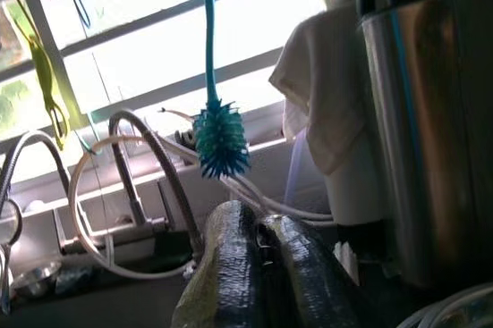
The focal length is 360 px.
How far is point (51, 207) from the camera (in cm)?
60.7
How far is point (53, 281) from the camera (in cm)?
59.2
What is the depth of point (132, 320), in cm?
57.5
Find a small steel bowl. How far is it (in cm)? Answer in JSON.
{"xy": [32, 285], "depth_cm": 59.3}
